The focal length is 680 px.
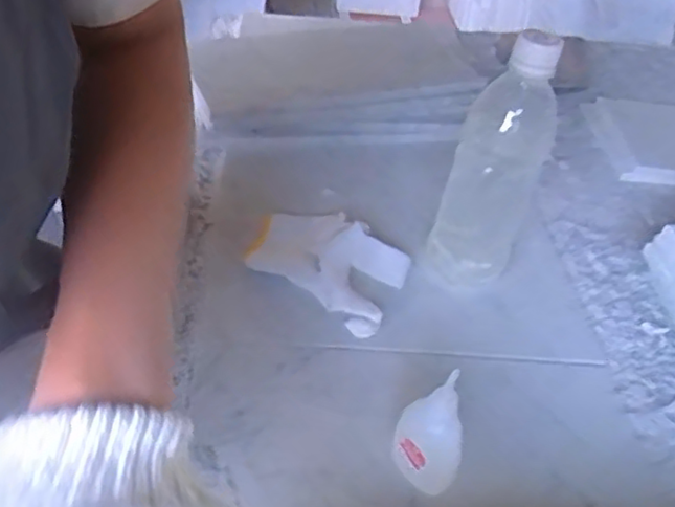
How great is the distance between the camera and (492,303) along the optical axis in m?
0.56

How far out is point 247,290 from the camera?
539 mm

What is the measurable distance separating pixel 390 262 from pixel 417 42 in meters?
0.35

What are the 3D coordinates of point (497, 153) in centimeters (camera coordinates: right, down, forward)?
(11.5, -7.3, 50.7)

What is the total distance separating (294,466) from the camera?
1.420 feet

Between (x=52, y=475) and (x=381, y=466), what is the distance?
268 millimetres

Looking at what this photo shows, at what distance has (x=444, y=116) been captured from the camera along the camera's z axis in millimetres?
716

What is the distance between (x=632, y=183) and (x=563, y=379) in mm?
318

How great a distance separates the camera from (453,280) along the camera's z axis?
57.5 cm

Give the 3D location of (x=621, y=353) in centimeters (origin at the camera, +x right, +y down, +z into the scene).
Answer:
(22.1, 7.8, 56.2)

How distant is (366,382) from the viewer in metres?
0.49

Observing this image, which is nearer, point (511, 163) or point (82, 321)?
point (82, 321)

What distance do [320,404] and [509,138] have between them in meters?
0.24

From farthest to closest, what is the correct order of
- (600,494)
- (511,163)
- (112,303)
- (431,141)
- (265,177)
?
(431,141) → (265,177) → (511,163) → (600,494) → (112,303)

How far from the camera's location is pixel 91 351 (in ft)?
0.79

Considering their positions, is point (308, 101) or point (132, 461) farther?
point (308, 101)

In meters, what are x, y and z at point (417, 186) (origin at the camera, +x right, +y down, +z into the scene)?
(0.079, -0.068, 0.701)

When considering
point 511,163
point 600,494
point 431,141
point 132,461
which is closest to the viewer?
point 132,461

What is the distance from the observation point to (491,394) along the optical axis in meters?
0.50

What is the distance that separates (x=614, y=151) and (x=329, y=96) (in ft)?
1.10

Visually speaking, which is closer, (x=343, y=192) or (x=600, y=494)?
(x=600, y=494)

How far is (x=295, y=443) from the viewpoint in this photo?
0.45 metres

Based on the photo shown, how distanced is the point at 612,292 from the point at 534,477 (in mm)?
226
